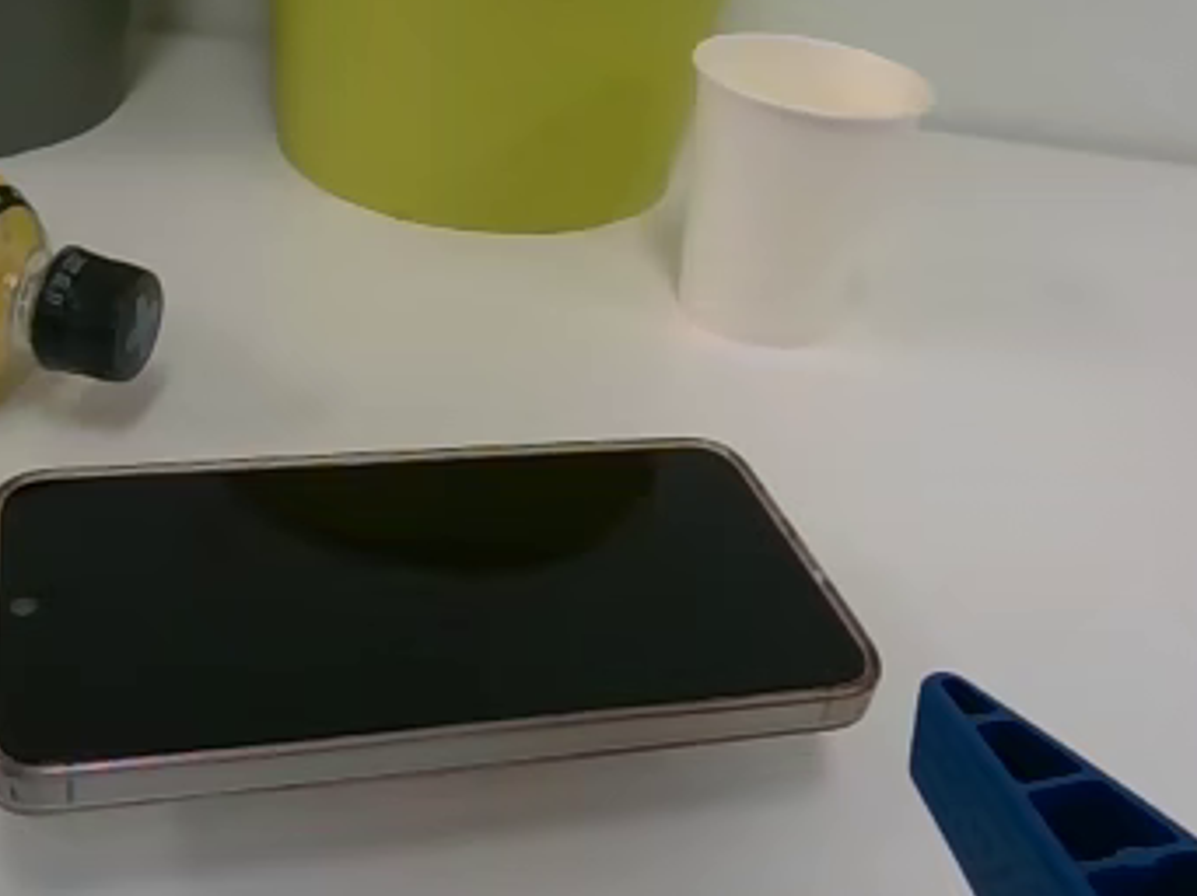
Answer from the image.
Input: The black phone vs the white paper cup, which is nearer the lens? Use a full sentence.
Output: Looking at the black phone and the white paper cup, the camera sits closer to the black phone.
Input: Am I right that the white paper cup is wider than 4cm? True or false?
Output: True.
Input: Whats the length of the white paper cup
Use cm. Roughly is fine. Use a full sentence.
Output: At full length, the white paper cup measures close to 10cm.
